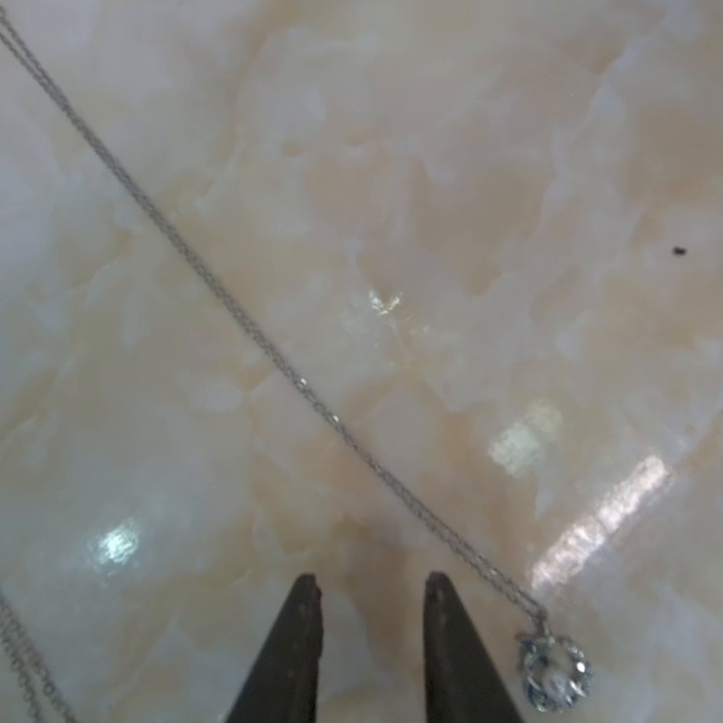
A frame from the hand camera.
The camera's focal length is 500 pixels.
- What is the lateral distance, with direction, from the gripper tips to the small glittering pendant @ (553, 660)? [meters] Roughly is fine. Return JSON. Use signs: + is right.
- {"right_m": 0.04}
